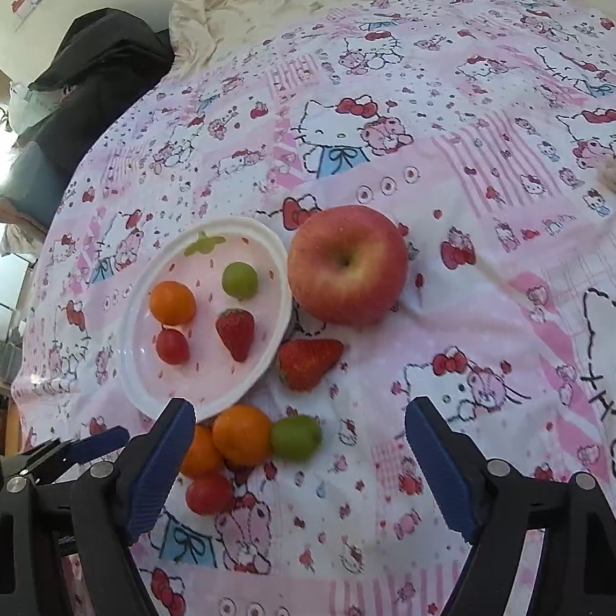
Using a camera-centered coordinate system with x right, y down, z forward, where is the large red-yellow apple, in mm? (29, -37, 199)
